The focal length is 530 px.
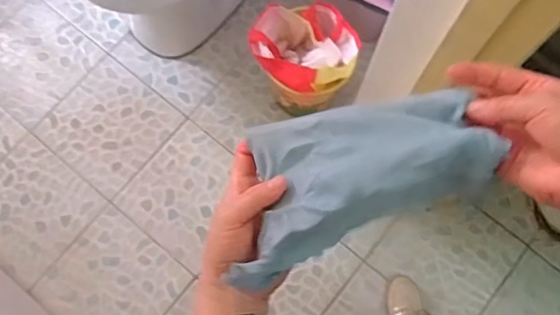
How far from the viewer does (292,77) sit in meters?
1.203

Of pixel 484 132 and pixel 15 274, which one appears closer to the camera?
pixel 484 132

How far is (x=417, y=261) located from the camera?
1.364 m

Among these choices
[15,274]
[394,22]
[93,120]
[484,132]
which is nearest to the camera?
[484,132]

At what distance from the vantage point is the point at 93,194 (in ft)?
4.640

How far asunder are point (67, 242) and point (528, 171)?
49.97 inches

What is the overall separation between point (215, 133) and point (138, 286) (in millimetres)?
442

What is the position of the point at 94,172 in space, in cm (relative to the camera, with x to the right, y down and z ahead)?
(-49.2, 4.1, 141.3)

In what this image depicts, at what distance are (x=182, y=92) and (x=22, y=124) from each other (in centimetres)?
44.6

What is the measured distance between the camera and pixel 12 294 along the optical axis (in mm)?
1240

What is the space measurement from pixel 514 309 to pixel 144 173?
102.8cm

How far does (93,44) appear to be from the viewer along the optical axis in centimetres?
152.9

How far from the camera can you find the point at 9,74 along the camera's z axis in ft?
4.971

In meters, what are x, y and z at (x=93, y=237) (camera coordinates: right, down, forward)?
(-0.486, 0.208, 1.384)

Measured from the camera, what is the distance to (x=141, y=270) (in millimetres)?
1331

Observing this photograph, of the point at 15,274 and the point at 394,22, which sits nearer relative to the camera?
the point at 394,22

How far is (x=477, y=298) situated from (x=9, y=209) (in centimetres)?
122.9

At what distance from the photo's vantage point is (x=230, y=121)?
146.1 centimetres

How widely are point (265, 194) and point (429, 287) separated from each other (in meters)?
1.069

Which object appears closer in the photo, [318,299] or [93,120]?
[318,299]

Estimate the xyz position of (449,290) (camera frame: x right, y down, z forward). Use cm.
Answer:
(42.5, 33.2, 133.4)

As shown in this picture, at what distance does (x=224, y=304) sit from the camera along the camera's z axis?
1.287 feet

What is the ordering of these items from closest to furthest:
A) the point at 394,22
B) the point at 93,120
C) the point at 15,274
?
the point at 394,22, the point at 15,274, the point at 93,120
